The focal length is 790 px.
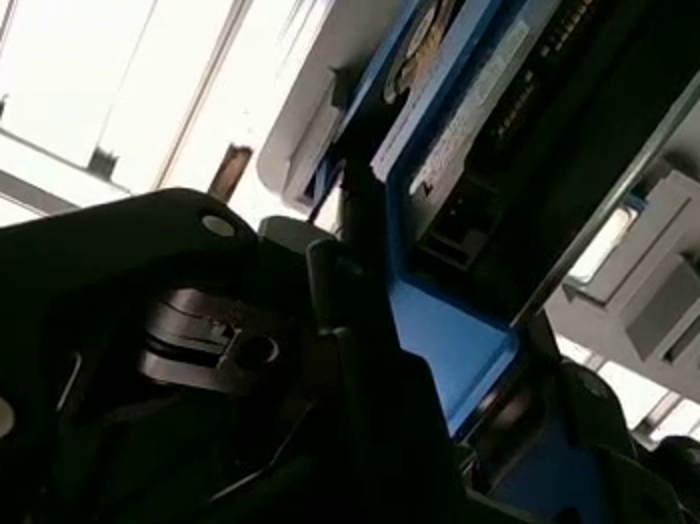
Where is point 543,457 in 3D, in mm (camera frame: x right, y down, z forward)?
(28, 28, 111)

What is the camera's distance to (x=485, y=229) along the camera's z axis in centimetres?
13.1

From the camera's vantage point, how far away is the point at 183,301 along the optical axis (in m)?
0.101

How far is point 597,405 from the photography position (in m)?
0.116

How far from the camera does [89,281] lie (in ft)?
0.292

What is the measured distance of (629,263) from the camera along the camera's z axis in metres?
0.273

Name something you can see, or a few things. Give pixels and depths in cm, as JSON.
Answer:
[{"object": "disk", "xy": [589, 37], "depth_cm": 12.0}]

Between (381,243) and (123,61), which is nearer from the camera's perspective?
(381,243)

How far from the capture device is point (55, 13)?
253 mm

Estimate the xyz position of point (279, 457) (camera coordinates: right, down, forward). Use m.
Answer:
(-0.008, 0.023, 0.091)

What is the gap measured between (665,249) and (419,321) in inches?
7.05

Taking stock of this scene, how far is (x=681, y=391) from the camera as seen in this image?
0.303 meters

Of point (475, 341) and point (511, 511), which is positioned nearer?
point (511, 511)

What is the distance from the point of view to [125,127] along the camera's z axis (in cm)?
27.0

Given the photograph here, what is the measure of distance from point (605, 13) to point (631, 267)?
171 mm

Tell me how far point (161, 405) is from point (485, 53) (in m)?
0.078

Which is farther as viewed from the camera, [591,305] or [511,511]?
[591,305]

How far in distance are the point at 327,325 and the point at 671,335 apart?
0.206m
